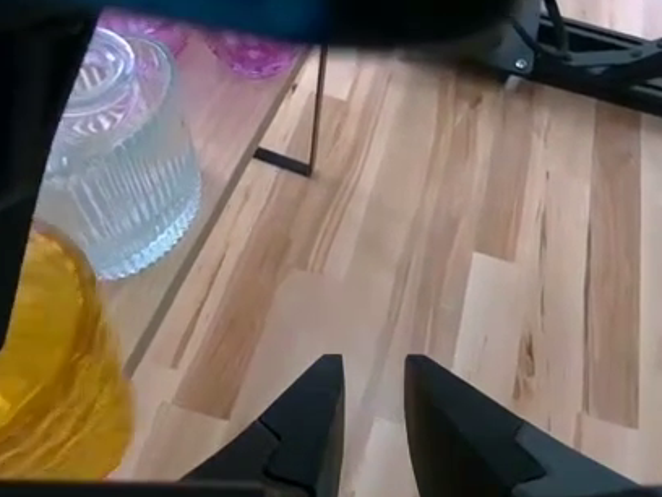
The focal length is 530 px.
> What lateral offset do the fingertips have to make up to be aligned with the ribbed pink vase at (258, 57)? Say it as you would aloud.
forty-six millimetres left
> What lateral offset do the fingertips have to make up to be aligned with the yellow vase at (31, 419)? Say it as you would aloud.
seventy-three millimetres left
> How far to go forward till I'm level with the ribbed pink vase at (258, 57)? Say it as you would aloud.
one hundred seventy-six millimetres
